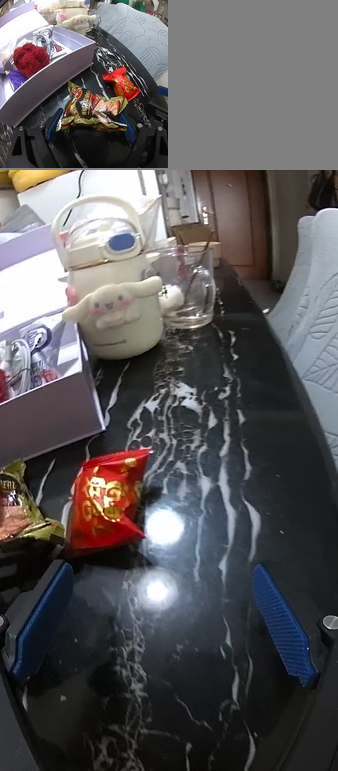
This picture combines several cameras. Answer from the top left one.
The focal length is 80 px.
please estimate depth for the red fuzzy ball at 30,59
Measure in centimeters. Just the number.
10.1

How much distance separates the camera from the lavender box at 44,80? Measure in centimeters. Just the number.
10.3

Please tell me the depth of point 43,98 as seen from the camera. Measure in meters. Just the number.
0.124

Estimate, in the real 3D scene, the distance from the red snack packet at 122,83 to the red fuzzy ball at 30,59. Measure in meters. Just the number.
0.156

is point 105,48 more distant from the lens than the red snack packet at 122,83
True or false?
True

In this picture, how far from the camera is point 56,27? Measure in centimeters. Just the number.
19.1

